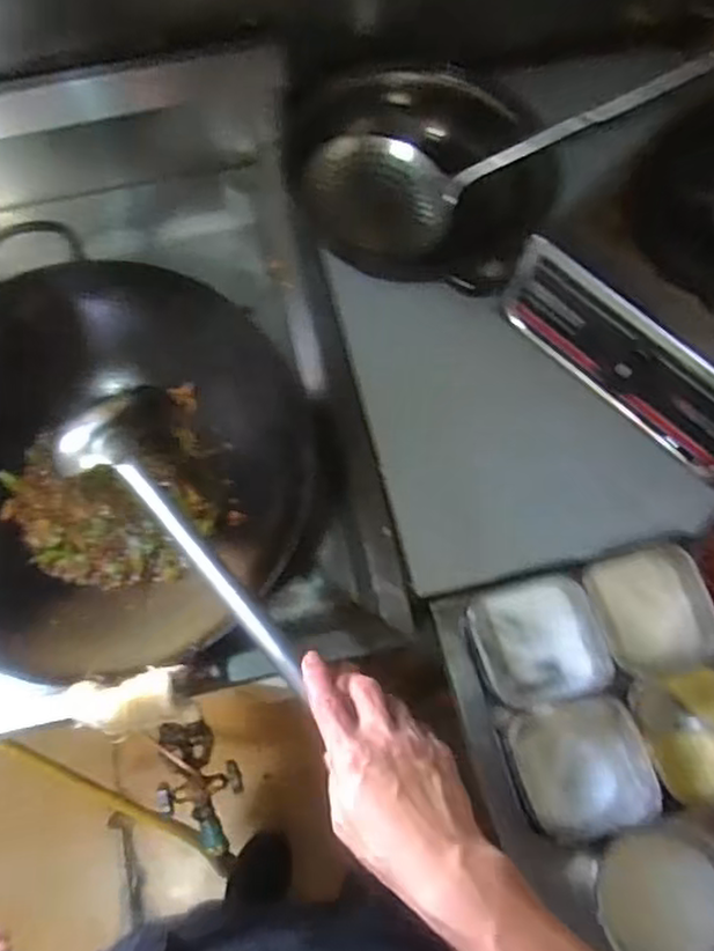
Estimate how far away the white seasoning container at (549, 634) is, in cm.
72.5
